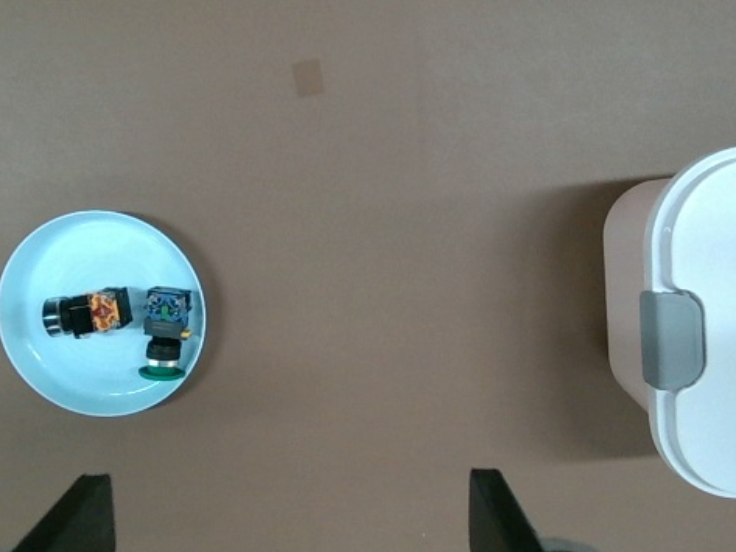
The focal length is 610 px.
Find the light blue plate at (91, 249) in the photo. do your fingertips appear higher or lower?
lower
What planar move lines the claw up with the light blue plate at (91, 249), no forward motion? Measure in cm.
20.6 cm left, 3.5 cm up
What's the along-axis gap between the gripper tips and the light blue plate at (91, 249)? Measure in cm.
37.5 cm
